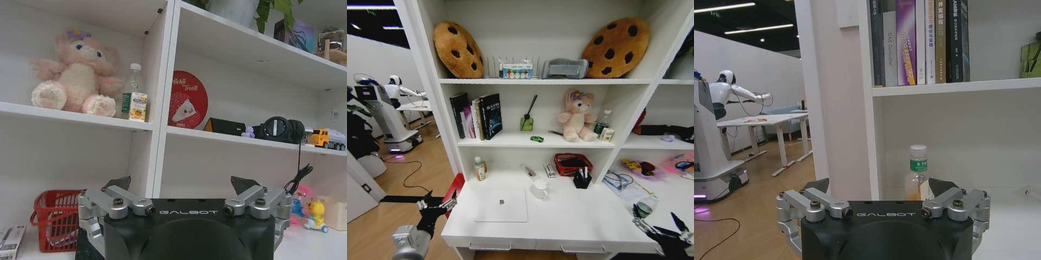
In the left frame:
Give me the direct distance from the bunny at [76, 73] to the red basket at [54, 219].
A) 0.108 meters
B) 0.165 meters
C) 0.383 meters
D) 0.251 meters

C)

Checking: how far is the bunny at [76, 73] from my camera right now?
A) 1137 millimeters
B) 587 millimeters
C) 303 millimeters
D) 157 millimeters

B)

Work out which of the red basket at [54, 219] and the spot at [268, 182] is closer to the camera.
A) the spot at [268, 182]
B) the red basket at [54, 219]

B)

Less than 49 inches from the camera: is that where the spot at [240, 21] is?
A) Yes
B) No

A)

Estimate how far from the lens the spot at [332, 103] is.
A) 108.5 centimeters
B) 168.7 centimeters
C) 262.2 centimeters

A)

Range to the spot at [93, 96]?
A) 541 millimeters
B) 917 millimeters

A)

